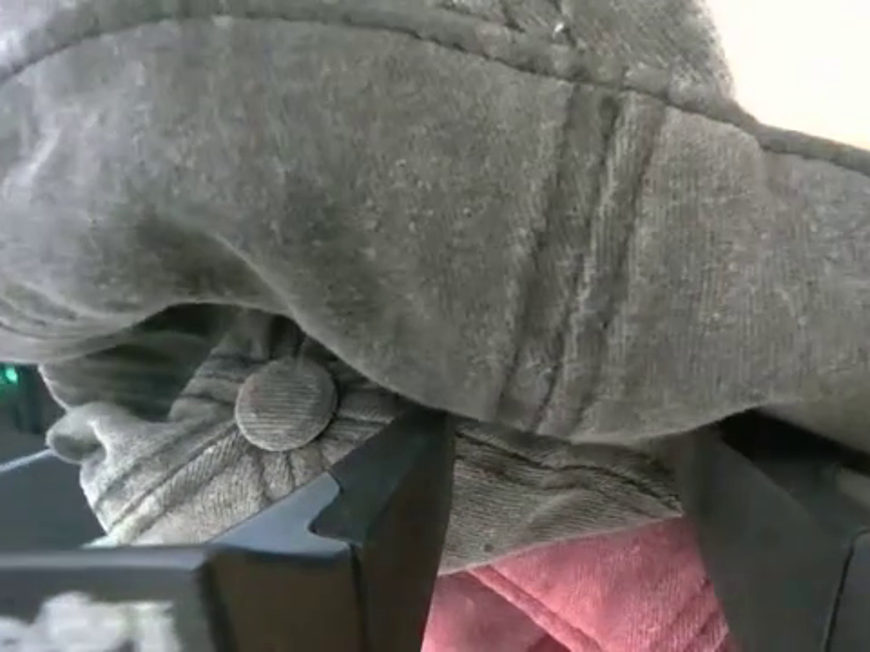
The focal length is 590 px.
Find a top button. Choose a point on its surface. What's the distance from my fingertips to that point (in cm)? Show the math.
Where the fingertips would meet: at (576, 428), depth ≈ 10.9 cm
Top button: at (287, 402), depth ≈ 10.3 cm
Ahead = object depth − fingertip depth = 10.3 − 10.9 = -0.6 cm
Right of the fingertips ≈ -5.1 cm
Down from the fingertips ≈ -0.5 cm
Distance = √(ahead² + right² + down²) = √((-0.6)² + (-5.1)² + (-0.5)²) = 5.2 cm
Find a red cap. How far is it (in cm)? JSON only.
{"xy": [575, 607], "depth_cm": 11.0}
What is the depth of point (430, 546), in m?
0.085
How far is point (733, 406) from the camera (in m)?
0.071
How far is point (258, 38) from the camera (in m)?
0.070
